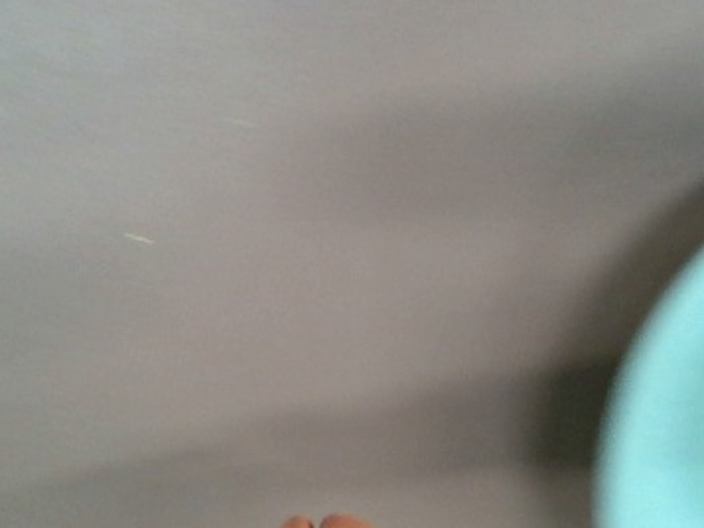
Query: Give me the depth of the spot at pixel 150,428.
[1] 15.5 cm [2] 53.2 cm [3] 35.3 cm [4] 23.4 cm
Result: [4]
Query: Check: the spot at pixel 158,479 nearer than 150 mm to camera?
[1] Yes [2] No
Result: [2]
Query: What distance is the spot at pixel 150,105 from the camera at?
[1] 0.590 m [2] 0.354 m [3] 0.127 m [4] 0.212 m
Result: [4]
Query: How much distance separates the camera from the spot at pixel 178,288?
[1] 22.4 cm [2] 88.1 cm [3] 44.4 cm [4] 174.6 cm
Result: [1]
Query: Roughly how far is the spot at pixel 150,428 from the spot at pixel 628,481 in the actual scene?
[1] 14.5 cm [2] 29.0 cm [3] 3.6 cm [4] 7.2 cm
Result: [1]
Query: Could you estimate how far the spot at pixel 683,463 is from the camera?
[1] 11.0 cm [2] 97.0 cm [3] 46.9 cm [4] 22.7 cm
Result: [4]
